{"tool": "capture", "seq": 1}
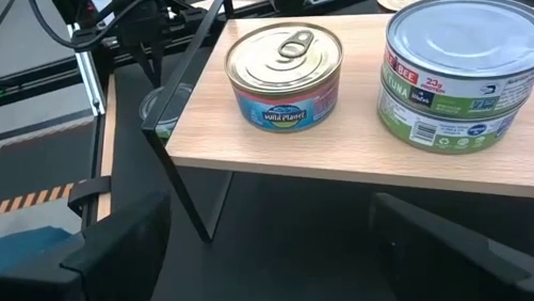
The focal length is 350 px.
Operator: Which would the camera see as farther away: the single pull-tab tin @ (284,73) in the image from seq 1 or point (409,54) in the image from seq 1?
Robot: the single pull-tab tin @ (284,73) in the image from seq 1
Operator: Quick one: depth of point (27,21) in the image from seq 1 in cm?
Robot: about 283.6 cm
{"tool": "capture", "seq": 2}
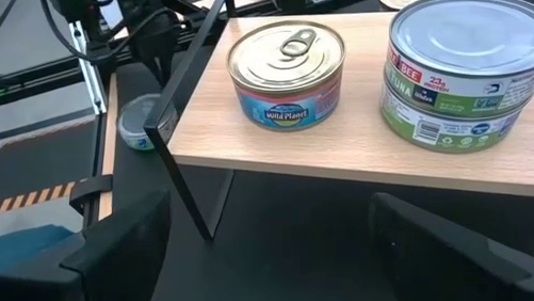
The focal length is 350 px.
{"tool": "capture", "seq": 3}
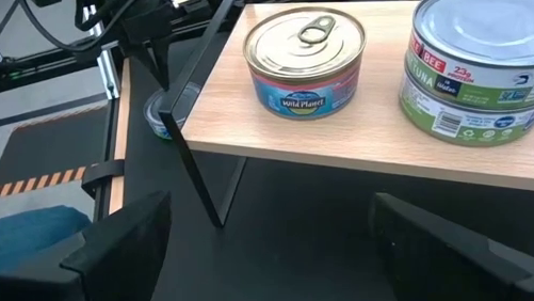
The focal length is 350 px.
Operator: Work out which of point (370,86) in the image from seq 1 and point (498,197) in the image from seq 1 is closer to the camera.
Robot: point (370,86) in the image from seq 1
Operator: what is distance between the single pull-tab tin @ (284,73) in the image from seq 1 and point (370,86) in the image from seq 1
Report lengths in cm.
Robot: about 7.9 cm
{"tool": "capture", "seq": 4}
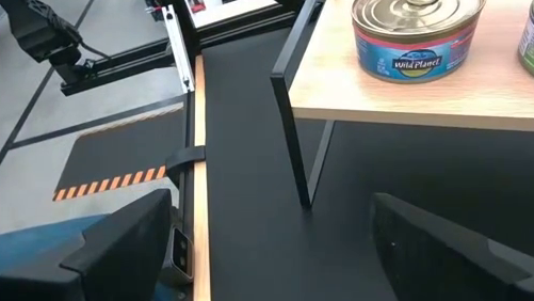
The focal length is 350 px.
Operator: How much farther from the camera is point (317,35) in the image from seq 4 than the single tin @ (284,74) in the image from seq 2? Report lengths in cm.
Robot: 8.7 cm
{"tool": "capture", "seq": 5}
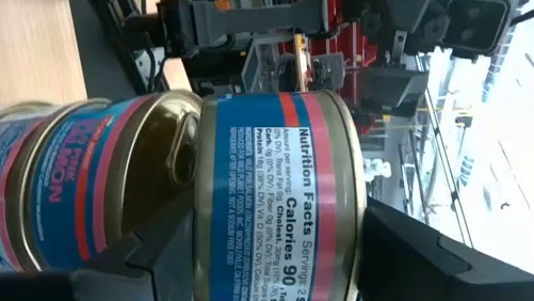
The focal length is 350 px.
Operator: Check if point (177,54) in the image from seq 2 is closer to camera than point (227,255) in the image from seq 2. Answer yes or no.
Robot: no
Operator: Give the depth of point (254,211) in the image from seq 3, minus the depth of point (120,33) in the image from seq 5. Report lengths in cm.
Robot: -14.9 cm
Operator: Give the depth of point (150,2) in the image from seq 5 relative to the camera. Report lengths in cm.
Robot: about 63.7 cm
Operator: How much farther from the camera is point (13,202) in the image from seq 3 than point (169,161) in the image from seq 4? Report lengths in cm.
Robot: 105.6 cm
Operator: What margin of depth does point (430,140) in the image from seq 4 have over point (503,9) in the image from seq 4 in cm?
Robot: about 11.5 cm
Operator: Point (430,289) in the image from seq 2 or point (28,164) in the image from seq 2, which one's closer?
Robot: point (430,289) in the image from seq 2
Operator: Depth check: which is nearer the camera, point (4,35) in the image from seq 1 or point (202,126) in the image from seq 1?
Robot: point (202,126) in the image from seq 1
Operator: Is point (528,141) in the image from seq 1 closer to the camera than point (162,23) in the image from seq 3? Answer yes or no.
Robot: yes
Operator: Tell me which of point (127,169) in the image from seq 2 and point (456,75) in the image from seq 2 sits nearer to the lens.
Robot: point (456,75) in the image from seq 2
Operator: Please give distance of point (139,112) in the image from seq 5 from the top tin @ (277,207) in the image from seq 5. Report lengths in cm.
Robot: about 6.2 cm
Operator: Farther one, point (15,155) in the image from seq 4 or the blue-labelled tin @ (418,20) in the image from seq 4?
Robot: point (15,155) in the image from seq 4
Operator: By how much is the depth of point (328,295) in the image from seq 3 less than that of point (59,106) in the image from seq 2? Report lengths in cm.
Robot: 171.5 cm
